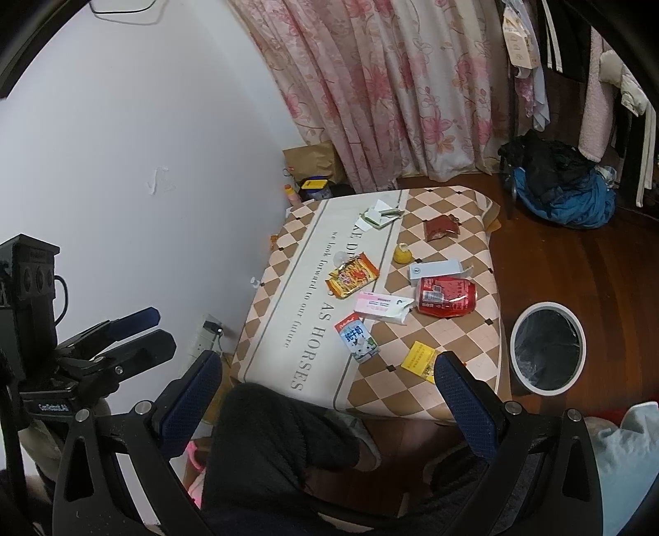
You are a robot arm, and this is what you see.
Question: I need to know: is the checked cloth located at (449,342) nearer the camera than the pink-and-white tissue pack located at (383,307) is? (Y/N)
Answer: Y

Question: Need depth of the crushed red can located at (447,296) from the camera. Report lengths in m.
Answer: 0.43 meters

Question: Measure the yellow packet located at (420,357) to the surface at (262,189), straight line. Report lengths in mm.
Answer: 1079 millimeters

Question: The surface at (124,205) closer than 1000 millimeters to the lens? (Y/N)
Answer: Y

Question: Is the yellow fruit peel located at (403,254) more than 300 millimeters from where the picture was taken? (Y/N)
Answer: Y

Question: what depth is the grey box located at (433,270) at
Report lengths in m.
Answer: 0.49 meters

